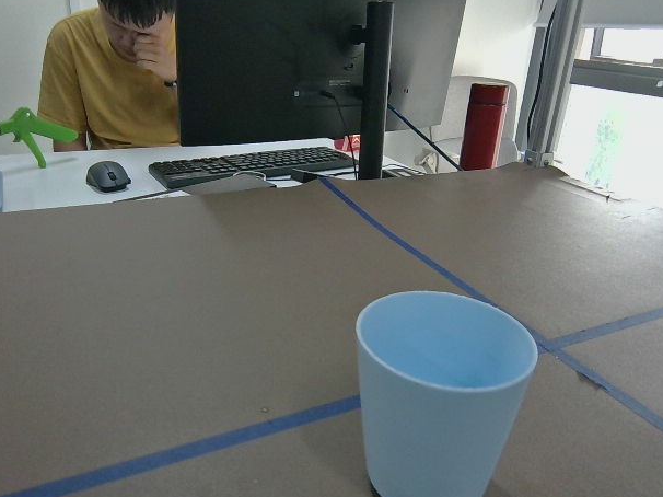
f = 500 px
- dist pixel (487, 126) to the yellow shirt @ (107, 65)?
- The actual distance between pixel (487, 126) and the yellow shirt @ (107, 65) is close to 92.0 cm.
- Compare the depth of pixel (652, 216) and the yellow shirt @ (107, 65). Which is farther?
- Ranking pixel (652, 216) and the yellow shirt @ (107, 65) by depth, the farther comes out as the yellow shirt @ (107, 65).
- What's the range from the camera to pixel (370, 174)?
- In this image, the depth of pixel (370, 174) is roughly 79.2 cm.
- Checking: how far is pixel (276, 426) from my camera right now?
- Pixel (276, 426) has a depth from the camera of 27.9 cm.
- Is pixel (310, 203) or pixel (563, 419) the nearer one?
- Measured from the camera, the closer of pixel (310, 203) and pixel (563, 419) is pixel (563, 419).
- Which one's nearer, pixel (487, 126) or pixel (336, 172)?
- Looking at pixel (487, 126) and pixel (336, 172), the camera sits closer to pixel (487, 126).
